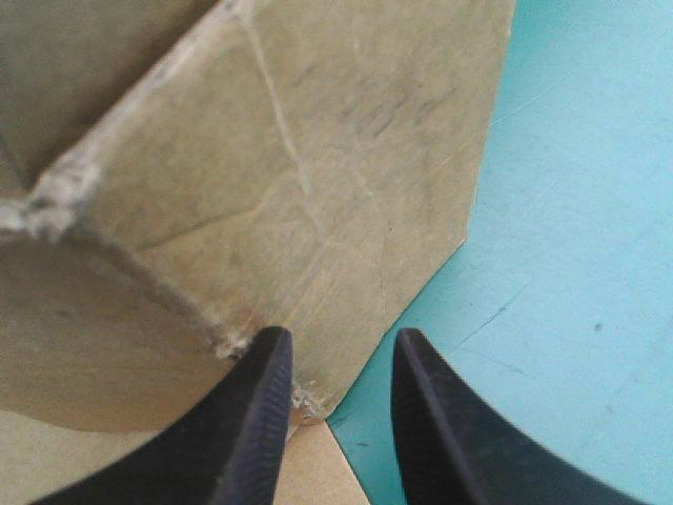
What is the separation between the fingertips and the brown box seen at (x=317, y=158)? No need to be exact.
Answer: 5 cm
